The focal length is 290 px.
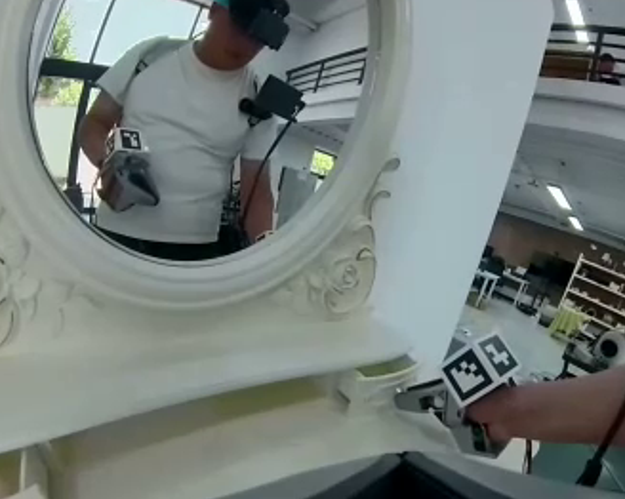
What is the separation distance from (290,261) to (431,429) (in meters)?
0.364

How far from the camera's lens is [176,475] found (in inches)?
10.50

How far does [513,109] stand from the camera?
0.739 meters

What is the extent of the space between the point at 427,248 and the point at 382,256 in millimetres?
165

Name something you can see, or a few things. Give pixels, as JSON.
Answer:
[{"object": "mirror", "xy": [185, 63]}]

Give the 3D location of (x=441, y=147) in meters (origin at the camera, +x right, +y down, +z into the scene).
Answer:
(0.271, -0.237, 0.601)

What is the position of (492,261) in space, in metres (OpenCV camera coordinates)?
(2.984, 0.099, 4.251)

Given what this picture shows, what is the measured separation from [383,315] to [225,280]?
394 mm

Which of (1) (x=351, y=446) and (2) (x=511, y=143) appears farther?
(2) (x=511, y=143)

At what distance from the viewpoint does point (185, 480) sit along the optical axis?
262 mm

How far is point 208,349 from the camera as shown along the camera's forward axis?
386mm

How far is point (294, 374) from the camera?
1.229 feet

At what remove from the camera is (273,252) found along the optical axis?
1.434 ft

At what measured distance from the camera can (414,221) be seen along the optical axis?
2.024ft

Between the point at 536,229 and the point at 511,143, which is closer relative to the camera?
the point at 511,143

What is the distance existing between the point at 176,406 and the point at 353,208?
1.344 ft

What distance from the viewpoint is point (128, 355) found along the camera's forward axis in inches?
13.20

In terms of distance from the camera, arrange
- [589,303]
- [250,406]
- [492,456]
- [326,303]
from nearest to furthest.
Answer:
[492,456] → [250,406] → [326,303] → [589,303]
